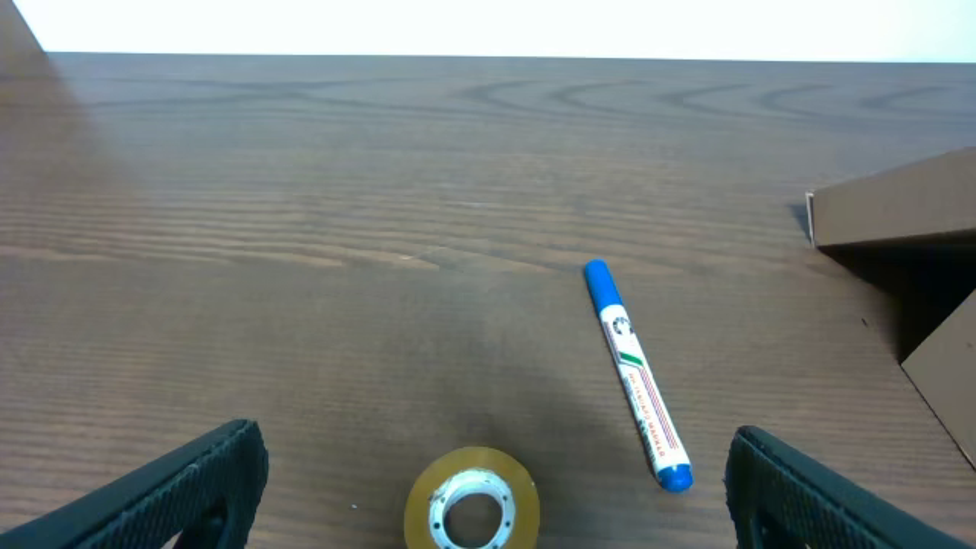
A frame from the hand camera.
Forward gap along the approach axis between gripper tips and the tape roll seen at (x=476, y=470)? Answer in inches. Approximately 3.4 in.
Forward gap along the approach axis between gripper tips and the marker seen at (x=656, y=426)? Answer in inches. Approximately 4.2 in.
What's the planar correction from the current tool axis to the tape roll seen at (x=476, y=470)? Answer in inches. It's 0.2 in to the left and 3.9 in down.
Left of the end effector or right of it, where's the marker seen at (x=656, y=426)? Pretty sure it's right.
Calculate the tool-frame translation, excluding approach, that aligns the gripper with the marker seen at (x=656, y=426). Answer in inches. The in-plane displacement from the gripper axis to the marker seen at (x=656, y=426) amounts to 3.1 in to the right and 3.7 in down.
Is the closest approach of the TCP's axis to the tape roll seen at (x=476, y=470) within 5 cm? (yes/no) No
